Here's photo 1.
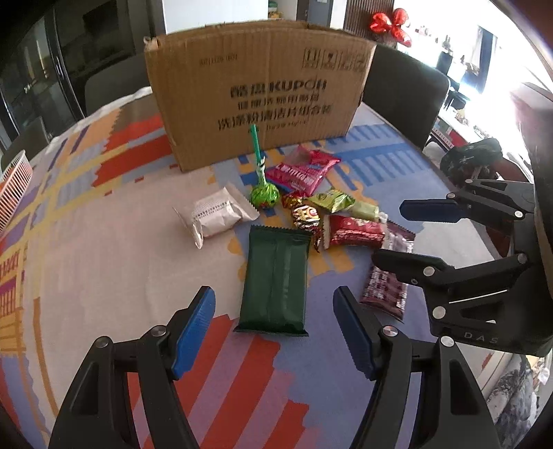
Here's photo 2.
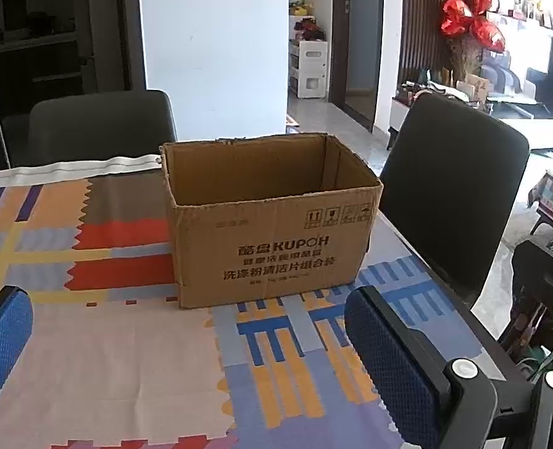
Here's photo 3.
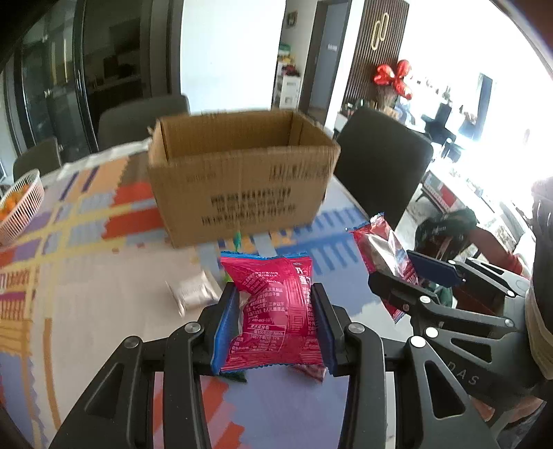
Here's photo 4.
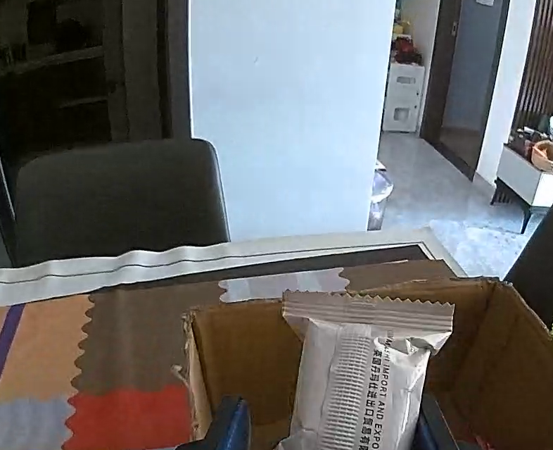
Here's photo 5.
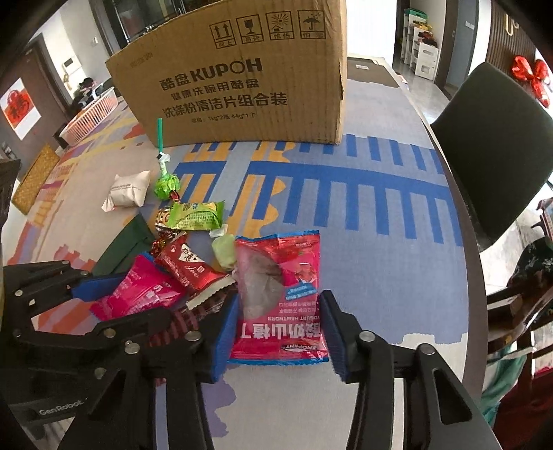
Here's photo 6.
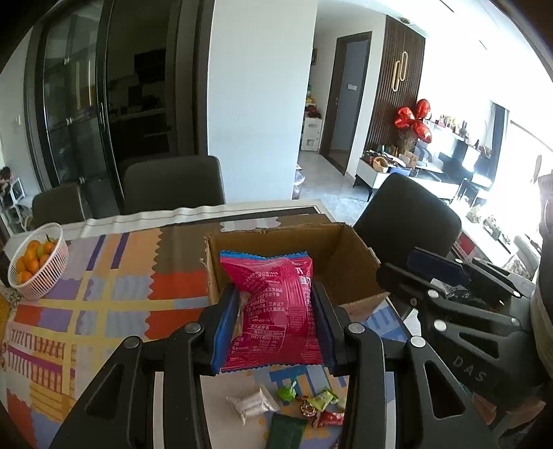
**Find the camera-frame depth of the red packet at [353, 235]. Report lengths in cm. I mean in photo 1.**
Around 17.1cm

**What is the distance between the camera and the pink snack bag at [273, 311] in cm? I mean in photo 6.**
Around 9.1cm

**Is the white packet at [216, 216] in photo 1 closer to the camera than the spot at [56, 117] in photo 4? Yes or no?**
Yes

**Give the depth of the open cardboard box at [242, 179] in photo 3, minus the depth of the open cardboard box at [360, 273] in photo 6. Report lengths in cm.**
-8.7cm

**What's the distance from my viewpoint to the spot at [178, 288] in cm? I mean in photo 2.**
Around 40.7cm

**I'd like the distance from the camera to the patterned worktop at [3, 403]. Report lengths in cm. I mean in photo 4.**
Around 36.3cm

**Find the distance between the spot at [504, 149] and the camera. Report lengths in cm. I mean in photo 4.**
Around 221.6cm

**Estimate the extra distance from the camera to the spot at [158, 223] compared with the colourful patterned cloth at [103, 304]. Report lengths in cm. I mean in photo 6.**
Around 21.4cm

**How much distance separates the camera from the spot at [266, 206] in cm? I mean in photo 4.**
Around 145.3cm

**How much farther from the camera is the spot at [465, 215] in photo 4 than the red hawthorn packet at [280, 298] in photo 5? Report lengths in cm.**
219.8cm

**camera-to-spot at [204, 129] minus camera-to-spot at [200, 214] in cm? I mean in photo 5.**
Around 4.8cm

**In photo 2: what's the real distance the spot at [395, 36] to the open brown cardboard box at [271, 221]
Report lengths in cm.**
Around 256.9cm

